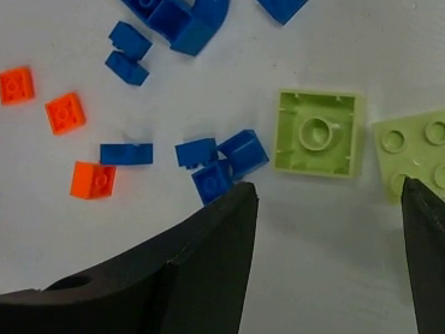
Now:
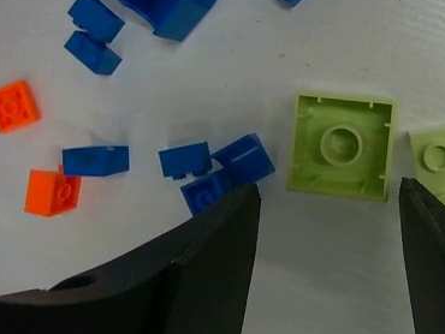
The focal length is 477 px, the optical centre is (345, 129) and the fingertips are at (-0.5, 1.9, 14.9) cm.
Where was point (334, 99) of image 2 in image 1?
[308, 94]
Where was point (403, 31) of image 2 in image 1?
[371, 41]
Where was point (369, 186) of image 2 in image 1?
[338, 166]
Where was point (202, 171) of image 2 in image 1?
[209, 161]
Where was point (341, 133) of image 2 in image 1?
[315, 123]
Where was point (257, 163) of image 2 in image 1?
[254, 154]
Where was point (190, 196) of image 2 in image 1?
[199, 182]
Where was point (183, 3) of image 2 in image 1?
[195, 25]
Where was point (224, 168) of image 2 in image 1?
[227, 158]
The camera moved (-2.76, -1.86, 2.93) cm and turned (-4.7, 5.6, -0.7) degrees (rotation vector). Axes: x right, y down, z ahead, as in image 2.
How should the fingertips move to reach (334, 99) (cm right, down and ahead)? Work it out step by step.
Same point in image 1: (308, 94)
Lens distortion: small
Corrected for the turn = (308, 94) rotated by (4.7, -5.6, 0.7) degrees = (261, 53)
Shift in x = 261 − 334 = -73 px
Pixels from centre = 261 − 345 = -84 px
Depth = (focal length × move right − pixels from centre × move ahead) ÷ shift = (477 × (-2.76) − (-84) × 2.93) ÷ (-73) = (-1316.52 − (-246.12)) ÷ (-73) = -1070.4 ÷ (-73) = 14.7 cm
Right of the camera = (x − centre x) × depth ÷ focal length = (334 − 345) × 14.7 ÷ 477 = -0.3 cm
Down from the camera = (y − centre y) × depth ÷ focal length = (99 − 129) × 14.7 ÷ 477 = -0.9 cm
Offset = (right, down, depth) − fingertips = (-0.3, -0.9, 14.7) − (-0.5, 1.9, 14.9) = (0.2, -2.8, -0.2) cm
Would the fingertips close on that exact spot? no
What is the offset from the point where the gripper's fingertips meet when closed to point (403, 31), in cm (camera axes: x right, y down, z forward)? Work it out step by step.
Same point in image 1: (371, 41)
Lens distortion: small
Corrected for the turn = (371, 41) rotated by (4.7, -5.6, 0.7) degrees = (326, 0)
Shift in x = 326 − 403 = -77 px
Pixels from centre = 326 − 345 = -19 px
Depth = (focal length × move right − pixels from centre × move ahead) ÷ shift = (477 × (-2.76) − (-19) × 2.93) ÷ (-77) = (-1316.52 − (-55.67)) ÷ (-77) = -1260.85 ÷ (-77) = 16.4 cm
Right of the camera = (x − centre x) × depth ÷ focal length = (403 − 345) × 16.4 ÷ 477 = 2.0 cm
Down from the camera = (y − centre y) × depth ÷ focal length = (31 − 129) × 16.4 ÷ 477 = -3.4 cm
Offset = (right, down, depth) − fingertips = (2.0, -3.4, 16.4) − (-0.5, 1.9, 14.9) = (2.5, -5.3, 1.5) cm
Would the fingertips close on that exact spot? no
